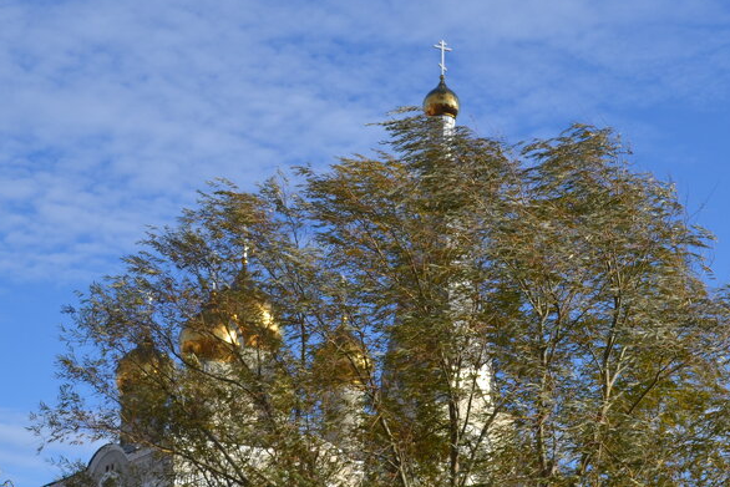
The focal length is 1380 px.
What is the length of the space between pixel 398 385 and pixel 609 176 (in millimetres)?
3193

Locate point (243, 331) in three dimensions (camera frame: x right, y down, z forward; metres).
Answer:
(-1.37, 1.00, 15.71)

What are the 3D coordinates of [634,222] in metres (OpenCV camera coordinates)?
(2.77, -0.22, 14.03)

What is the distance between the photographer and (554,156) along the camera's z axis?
14786 mm

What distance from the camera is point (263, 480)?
14758mm

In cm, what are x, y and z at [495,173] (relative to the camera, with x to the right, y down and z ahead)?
(139, -75, 1472)

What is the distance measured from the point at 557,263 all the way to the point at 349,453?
3.11 metres

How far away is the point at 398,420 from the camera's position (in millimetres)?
14545

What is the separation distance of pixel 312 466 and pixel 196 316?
9.19 feet

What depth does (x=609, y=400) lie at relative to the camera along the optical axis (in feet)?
44.2

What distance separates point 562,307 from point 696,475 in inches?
88.4

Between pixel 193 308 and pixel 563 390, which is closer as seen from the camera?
pixel 563 390

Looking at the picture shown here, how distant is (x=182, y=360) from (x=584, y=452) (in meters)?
5.14

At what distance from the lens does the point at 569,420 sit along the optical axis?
13.4 m

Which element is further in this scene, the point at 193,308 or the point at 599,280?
the point at 193,308

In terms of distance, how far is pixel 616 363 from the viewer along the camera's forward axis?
13723 millimetres

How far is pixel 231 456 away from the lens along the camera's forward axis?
15.6 metres

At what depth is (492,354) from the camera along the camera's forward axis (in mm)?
14056

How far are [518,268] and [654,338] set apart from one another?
4.97ft

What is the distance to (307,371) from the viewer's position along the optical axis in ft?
49.8
